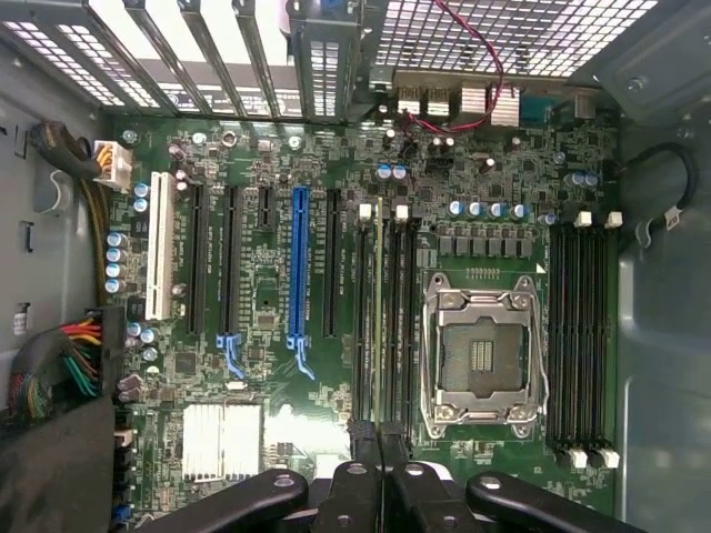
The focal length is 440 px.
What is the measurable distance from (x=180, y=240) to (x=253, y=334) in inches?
2.89

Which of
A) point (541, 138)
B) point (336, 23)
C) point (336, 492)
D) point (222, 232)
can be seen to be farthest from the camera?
point (541, 138)

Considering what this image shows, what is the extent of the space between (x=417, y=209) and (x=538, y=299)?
0.101 m

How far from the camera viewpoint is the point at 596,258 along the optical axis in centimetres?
28.2

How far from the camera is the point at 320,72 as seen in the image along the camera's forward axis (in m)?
0.208

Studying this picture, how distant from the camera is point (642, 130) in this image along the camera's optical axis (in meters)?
0.264

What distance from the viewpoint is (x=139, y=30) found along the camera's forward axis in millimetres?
179

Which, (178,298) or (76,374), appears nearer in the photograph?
(76,374)

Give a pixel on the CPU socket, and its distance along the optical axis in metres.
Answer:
(480, 356), 0.276 metres

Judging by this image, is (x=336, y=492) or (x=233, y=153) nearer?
(x=336, y=492)

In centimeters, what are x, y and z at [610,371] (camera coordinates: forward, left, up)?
(28.3, -16.7, -6.5)

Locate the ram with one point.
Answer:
(378, 311)

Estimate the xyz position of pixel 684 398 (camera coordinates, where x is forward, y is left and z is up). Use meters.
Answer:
(0.235, -0.179, -0.069)

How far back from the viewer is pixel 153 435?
0.866ft

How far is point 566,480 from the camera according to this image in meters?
0.281

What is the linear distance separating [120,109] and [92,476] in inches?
8.09

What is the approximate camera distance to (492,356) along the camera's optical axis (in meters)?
0.277

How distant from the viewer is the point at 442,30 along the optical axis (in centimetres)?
20.5

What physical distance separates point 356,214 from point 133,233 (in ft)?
0.448
